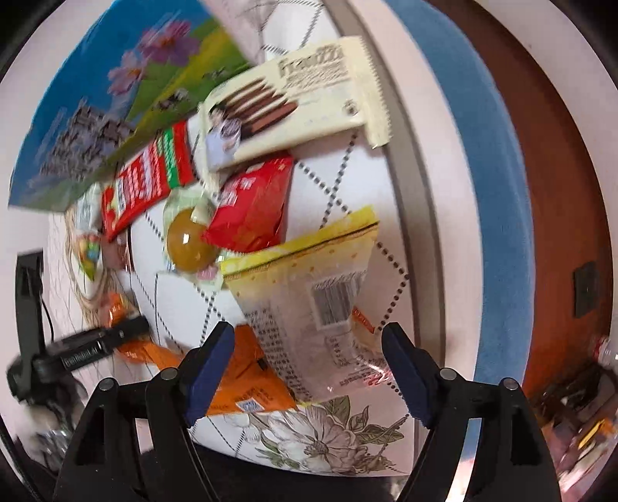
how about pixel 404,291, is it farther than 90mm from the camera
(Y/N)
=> Y
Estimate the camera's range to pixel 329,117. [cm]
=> 10.9cm
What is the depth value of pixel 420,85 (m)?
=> 0.101m
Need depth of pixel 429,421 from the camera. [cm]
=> 5.7cm
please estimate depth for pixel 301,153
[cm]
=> 12.5cm
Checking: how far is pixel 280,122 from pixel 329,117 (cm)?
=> 2.8cm
